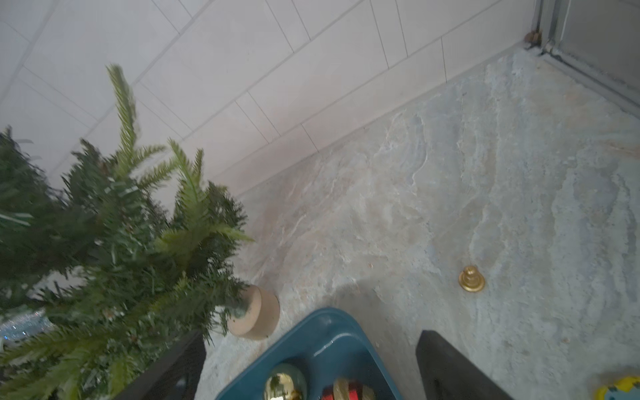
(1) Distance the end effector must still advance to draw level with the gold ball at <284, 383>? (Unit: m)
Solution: 0.098 meters
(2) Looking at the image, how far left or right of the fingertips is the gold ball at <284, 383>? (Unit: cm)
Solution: Left by 3.5 centimeters
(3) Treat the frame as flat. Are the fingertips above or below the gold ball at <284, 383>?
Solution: Above
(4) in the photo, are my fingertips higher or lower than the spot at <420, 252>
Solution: Lower
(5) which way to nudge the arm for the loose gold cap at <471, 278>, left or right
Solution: Right
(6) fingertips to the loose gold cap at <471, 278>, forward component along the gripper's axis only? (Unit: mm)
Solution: 133 millimeters
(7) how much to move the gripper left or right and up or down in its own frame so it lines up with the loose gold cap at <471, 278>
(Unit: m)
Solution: Right by 0.180 meters and down by 0.090 meters
